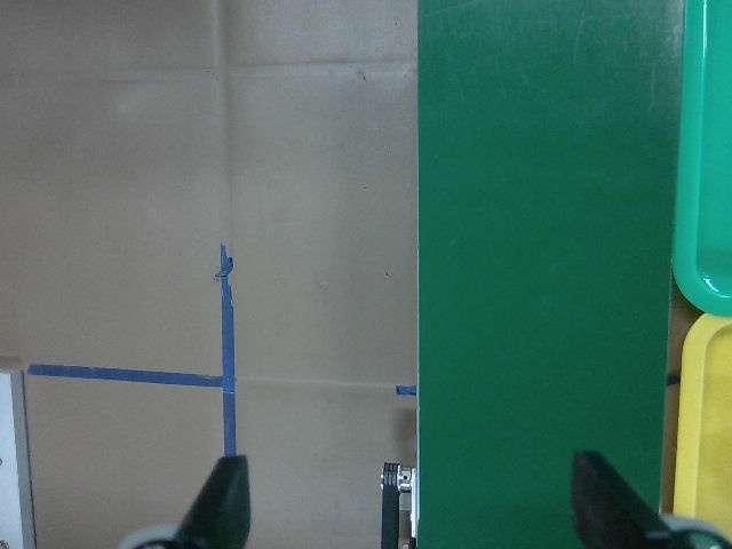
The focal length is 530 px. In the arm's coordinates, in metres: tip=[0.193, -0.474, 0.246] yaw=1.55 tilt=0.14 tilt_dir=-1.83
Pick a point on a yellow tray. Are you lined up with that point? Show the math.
Yellow tray: pixel (702, 491)
Where the gripper would land: (426, 351)
Error right in the image ≈ 0.198 m
Error up in the image ≈ -0.116 m
Image right, in the arm's axes = (cos(yaw), sin(yaw)) = (cos(1.55), sin(1.55)) = (0.021, 1.000)
Image up, in the arm's axes = (-sin(yaw), cos(yaw)) = (-1.000, 0.021)
Move = error right × image right + error up × image up = 0.198 × (0.021, 1.000) + (-0.116) × (-1.000, 0.021) = (0.120, 0.196) m
Target = tip + move = (0.193, -0.474) + (0.120, 0.196) = (0.313, -0.278) m
Distance to move = √(0.120² + 0.196²) = 0.230 m
Lined up (within 0.02 m)? 0.230 ≥ 0.02, so no
